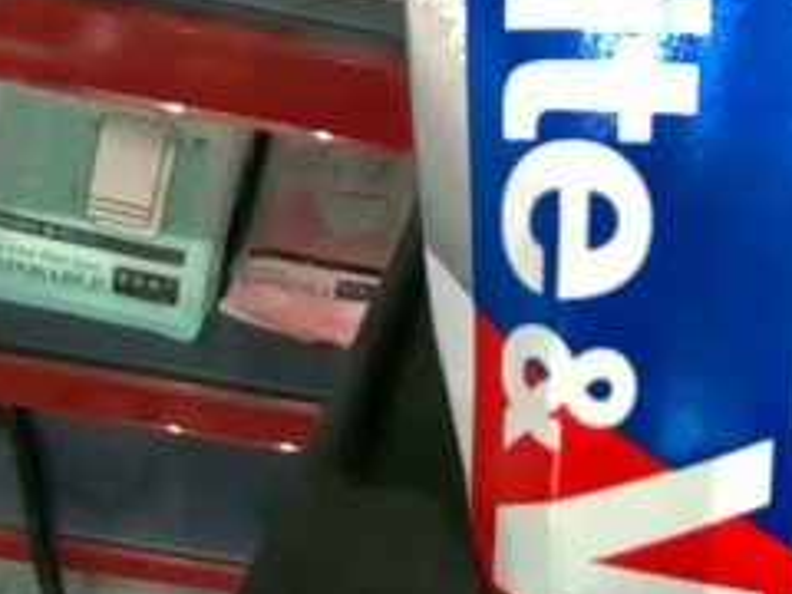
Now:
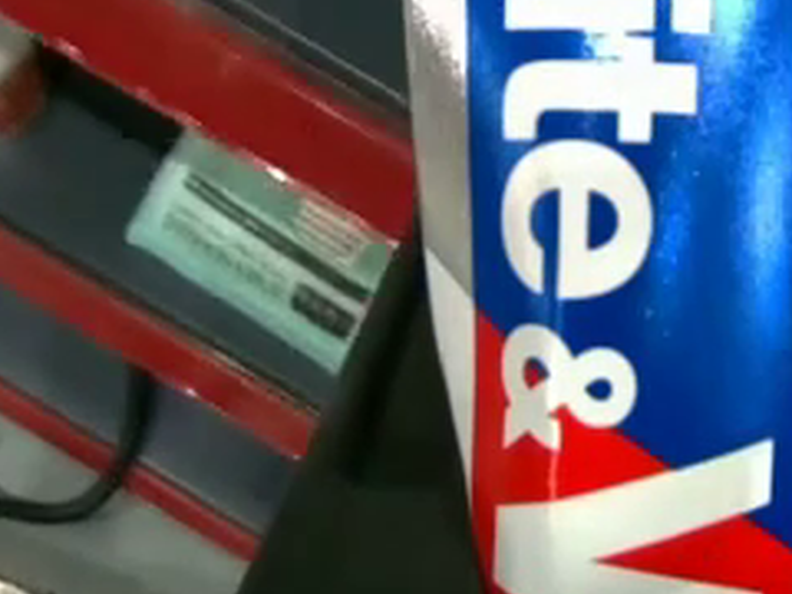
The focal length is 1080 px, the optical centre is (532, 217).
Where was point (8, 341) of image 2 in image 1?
out of view
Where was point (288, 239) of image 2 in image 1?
[90, 231]
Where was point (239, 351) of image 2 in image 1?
[83, 350]
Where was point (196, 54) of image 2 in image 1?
out of view
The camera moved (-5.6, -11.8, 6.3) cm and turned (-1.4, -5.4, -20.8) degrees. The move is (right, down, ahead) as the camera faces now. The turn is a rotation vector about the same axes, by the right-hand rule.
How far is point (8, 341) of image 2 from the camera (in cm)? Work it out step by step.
In image 1: out of view, so can't triangulate
Depth ~ 103.2 cm
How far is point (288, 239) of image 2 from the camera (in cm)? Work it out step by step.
In image 1: (90, 231)
Lens distortion: small
Without the rotation = (90, 231) rotated by (1.4, 5.4, 20.8) degrees = (230, 70)
Disparity in y = 70 - 239 = -169 px
Pixels from centre = 70 - 217 = -147 px
Depth = (focal length * move down - pixels from centre * move ahead) / disparity = (1080 * (-11.8) - (-147) * 6.3) / (-169) = (-12744 - (-926.1)) / (-169) = -11817.9 / (-169) = 69.9 cm
